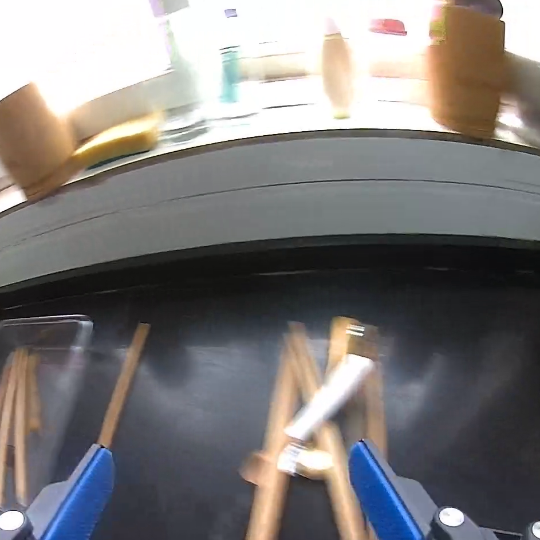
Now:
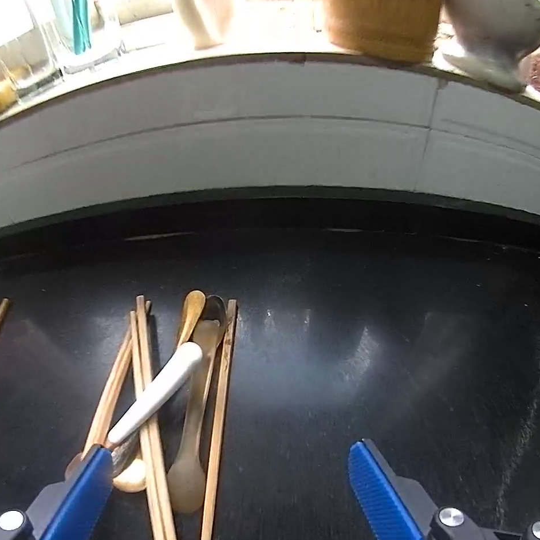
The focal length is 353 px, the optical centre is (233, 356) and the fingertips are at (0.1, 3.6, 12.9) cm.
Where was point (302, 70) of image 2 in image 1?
[414, 145]
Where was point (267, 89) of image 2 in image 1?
[388, 157]
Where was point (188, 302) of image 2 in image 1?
[335, 325]
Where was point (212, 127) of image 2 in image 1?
[342, 185]
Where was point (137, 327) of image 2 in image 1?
[295, 346]
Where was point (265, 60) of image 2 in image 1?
[388, 135]
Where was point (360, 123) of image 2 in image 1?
[451, 185]
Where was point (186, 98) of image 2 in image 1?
[323, 159]
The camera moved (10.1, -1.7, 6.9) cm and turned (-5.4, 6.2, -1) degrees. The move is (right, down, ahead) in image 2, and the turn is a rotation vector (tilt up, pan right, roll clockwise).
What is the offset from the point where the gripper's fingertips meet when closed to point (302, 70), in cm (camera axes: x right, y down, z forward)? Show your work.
Same point in image 1: (414, 145)
Lens distortion: too large to triangulate
Estimated depth ≈ 19.3 cm
Right of the camera ≈ 5.1 cm
Down from the camera ≈ -21.2 cm
Offset = (right, down, depth) − fingertips = (5.1, -21.2, 19.3) − (0.1, 3.6, 12.9) = (5.0, -24.8, 6.4) cm
Is that point where the fingertips would close? no
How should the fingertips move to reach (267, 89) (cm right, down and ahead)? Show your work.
Same point in image 1: (388, 157)
Lens distortion: too large to triangulate
Estimated depth ≈ 21.1 cm
Right of the camera ≈ 2.6 cm
Down from the camera ≈ -20.4 cm
Offset = (right, down, depth) − fingertips = (2.6, -20.4, 21.1) − (0.1, 3.6, 12.9) = (2.5, -24.0, 8.2) cm
Is that point where the fingertips would close? no
